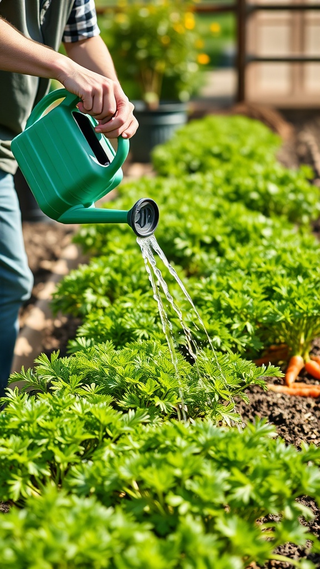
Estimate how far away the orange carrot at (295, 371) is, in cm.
276.0
